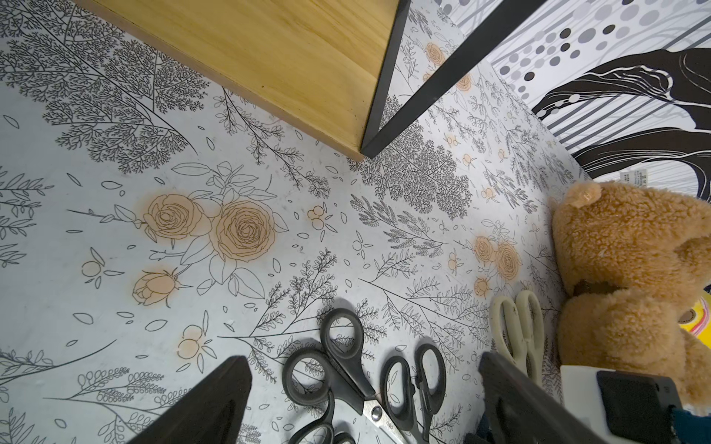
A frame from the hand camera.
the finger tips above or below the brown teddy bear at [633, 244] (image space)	below
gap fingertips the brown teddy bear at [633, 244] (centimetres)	33.3
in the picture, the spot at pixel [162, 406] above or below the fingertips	below
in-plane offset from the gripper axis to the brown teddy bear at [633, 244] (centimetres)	right: 28.7, down: 4.9
